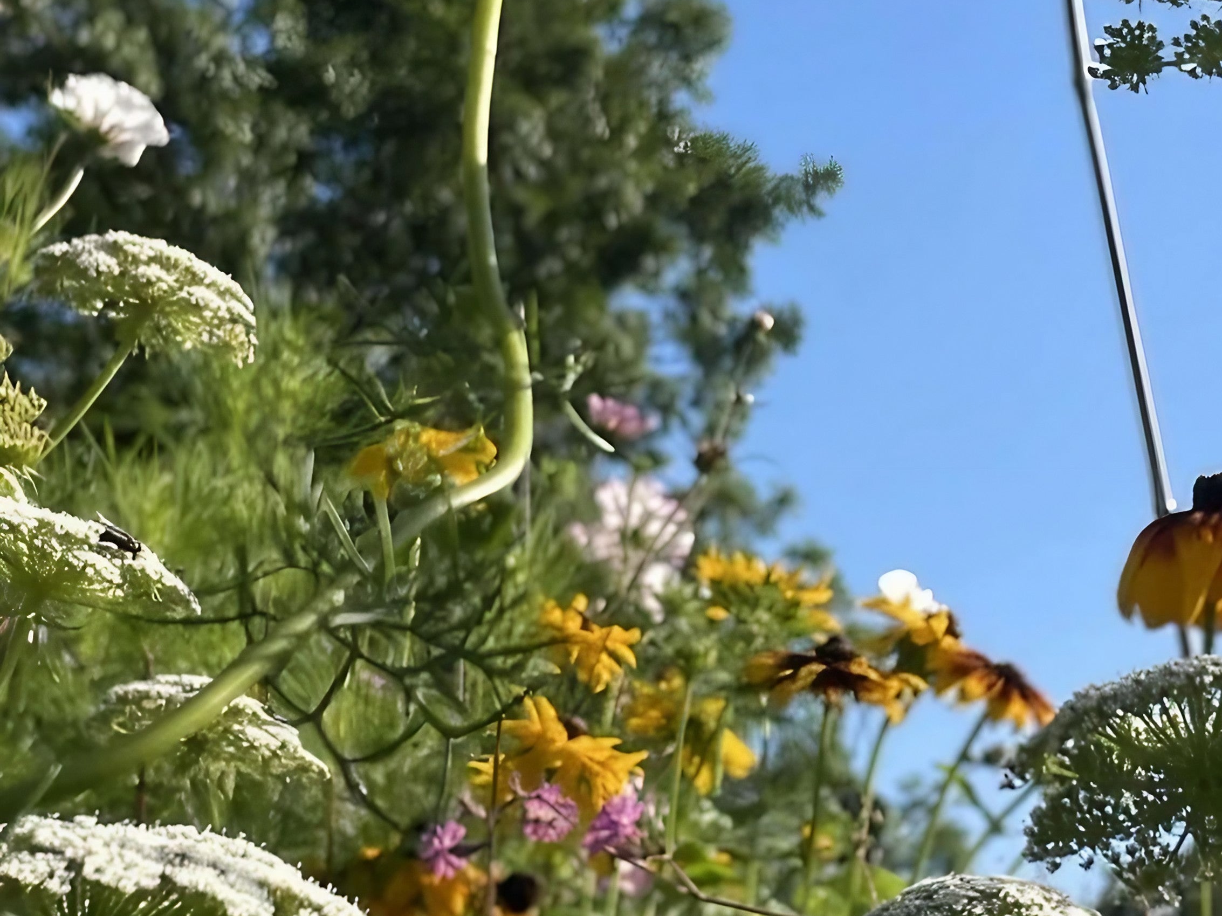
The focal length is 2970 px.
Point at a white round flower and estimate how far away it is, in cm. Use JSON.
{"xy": [151, 292], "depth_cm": 97.6}
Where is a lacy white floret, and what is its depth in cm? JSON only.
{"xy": [221, 736], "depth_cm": 95.7}
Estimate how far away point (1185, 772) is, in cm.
79.2
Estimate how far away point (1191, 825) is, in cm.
80.0
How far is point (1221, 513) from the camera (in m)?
1.012
